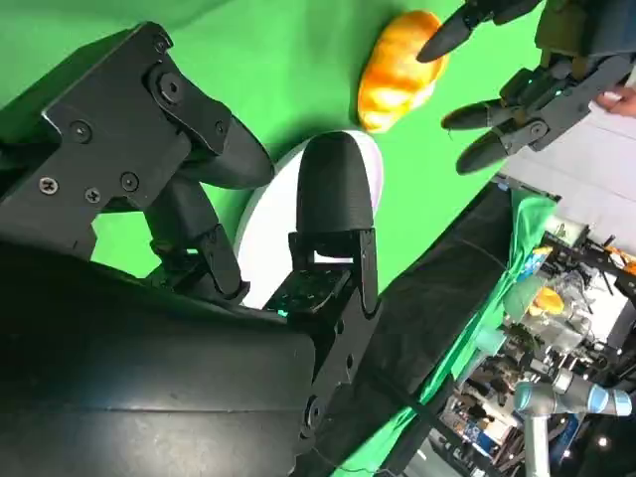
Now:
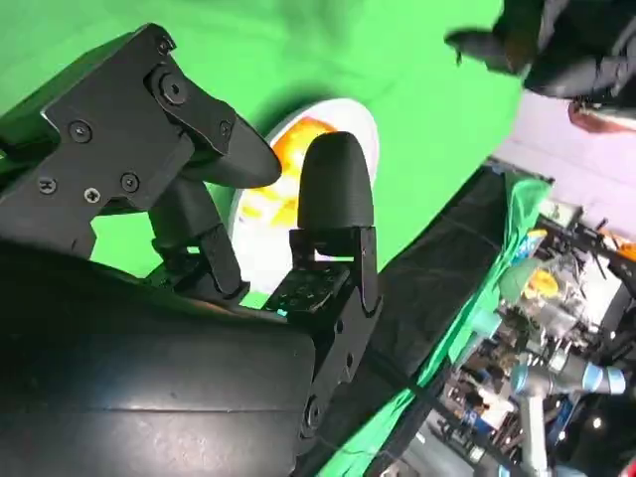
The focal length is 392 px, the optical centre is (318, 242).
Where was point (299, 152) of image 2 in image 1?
hidden
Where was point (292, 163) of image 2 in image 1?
hidden
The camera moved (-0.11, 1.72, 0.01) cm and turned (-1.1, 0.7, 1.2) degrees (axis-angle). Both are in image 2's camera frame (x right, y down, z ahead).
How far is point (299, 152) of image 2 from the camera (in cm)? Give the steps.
In image 1: hidden, so can't triangulate
Estimated depth ≈ 29.7 cm
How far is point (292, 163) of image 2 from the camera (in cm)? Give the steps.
In image 1: hidden, so can't triangulate
Estimated depth ≈ 29.9 cm
